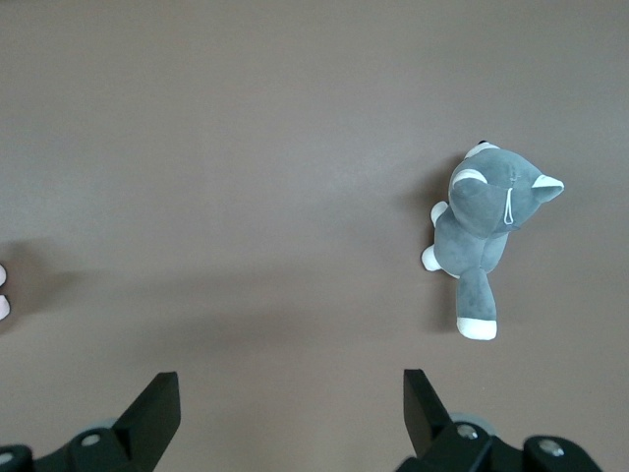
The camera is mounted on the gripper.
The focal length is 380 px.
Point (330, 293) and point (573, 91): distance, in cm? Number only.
51.3
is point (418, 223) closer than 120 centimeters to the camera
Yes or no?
Yes
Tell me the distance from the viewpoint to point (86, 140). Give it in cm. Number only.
59.5
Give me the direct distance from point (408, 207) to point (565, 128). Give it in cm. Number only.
28.9
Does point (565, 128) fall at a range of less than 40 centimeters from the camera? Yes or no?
No
